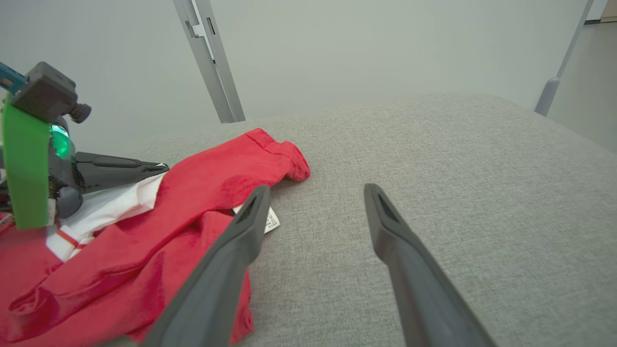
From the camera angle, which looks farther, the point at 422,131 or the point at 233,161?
the point at 422,131

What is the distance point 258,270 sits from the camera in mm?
165

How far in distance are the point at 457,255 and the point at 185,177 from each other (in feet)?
0.76

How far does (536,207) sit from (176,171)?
1.024ft

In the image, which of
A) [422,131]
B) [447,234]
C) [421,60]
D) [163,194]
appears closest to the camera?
[447,234]

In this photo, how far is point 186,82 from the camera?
0.63 metres

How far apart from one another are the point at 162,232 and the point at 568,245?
0.904 ft

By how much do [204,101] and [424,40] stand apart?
0.61 meters

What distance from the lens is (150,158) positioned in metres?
0.31

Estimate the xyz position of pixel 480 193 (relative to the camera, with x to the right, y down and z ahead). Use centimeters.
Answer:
(14.5, 1.7, 19.8)

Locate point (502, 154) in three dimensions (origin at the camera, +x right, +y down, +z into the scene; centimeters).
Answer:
(19.6, -1.9, 23.5)

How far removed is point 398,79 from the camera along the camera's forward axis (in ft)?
2.16

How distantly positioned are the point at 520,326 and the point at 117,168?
323mm

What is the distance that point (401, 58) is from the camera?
0.62m

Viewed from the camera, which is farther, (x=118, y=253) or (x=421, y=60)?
(x=421, y=60)

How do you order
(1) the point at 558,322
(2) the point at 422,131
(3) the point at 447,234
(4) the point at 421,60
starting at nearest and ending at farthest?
1. (1) the point at 558,322
2. (3) the point at 447,234
3. (2) the point at 422,131
4. (4) the point at 421,60

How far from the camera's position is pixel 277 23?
1.830 ft

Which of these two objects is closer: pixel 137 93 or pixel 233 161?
pixel 233 161

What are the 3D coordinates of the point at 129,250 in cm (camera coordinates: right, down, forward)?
(-11.5, 5.0, 15.0)

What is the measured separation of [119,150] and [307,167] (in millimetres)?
314

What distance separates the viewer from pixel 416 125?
30.0 centimetres

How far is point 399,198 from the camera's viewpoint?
20.2 centimetres

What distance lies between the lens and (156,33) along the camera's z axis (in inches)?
21.97
